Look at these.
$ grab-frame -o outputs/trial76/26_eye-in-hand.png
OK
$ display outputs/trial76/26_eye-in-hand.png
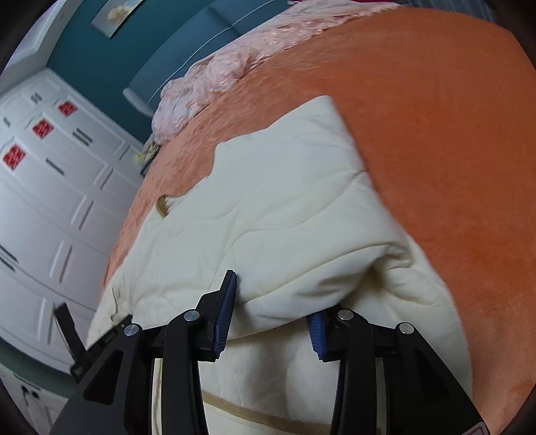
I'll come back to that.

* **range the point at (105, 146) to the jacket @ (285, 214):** 205 cm
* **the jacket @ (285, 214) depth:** 12 cm
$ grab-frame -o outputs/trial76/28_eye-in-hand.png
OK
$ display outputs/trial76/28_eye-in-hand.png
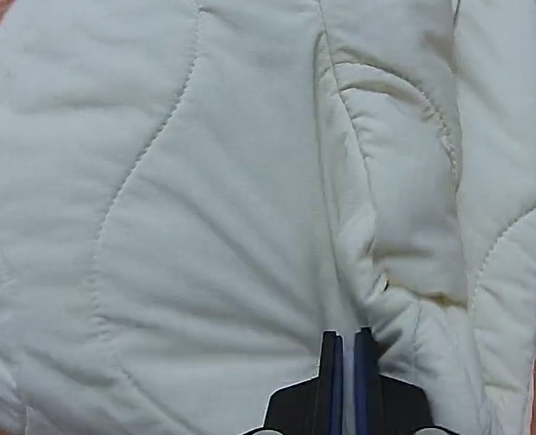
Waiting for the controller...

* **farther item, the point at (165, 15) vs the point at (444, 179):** The point at (165, 15)
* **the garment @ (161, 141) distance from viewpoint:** 12 cm
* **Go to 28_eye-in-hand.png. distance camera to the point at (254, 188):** 12 cm
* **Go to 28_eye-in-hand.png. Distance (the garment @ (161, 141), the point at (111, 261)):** 3 cm
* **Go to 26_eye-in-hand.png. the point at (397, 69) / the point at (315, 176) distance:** 25 cm
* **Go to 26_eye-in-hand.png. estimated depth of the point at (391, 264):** 9 cm
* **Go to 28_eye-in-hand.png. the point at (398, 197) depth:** 11 cm
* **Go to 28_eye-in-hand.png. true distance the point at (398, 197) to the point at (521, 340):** 6 cm
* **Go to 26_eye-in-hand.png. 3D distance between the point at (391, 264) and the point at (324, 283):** 4 cm
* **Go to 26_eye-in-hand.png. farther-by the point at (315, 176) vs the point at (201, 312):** 4 cm
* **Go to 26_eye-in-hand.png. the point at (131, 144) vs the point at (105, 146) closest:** The point at (105, 146)
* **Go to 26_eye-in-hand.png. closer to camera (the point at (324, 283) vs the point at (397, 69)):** The point at (324, 283)
